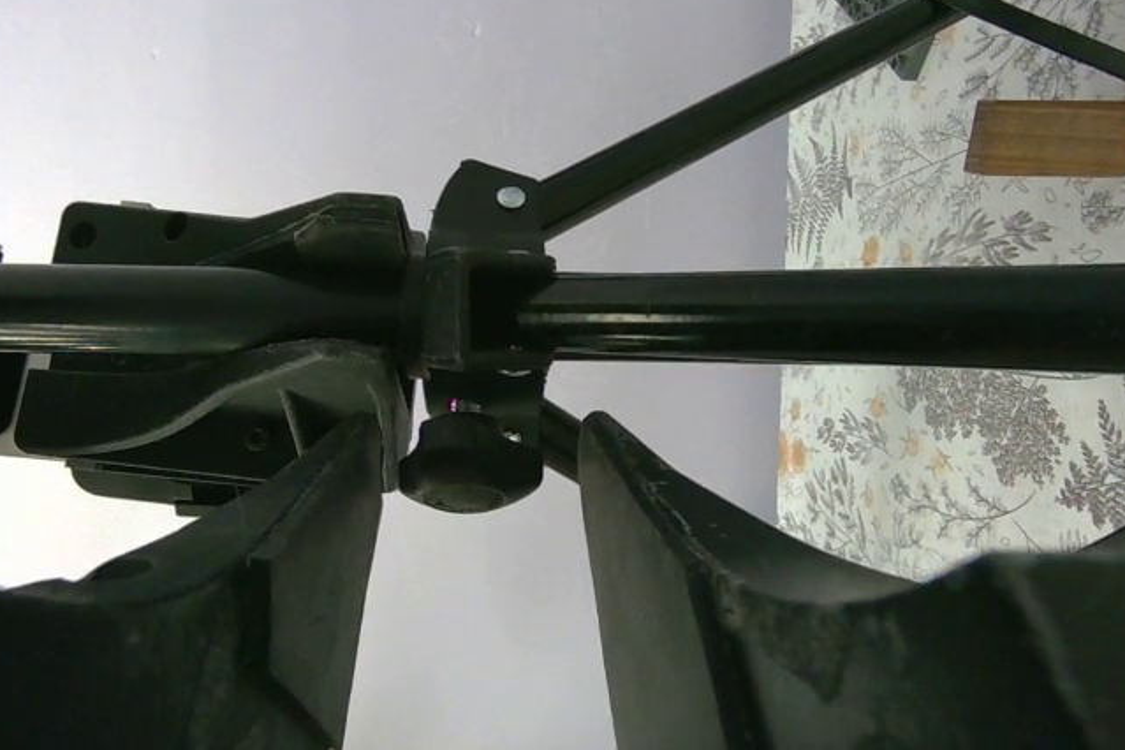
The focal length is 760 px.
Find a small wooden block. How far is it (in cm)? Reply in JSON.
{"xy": [1034, 138], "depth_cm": 30.3}
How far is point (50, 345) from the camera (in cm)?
15.5
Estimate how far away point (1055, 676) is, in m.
0.031
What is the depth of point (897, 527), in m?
0.483
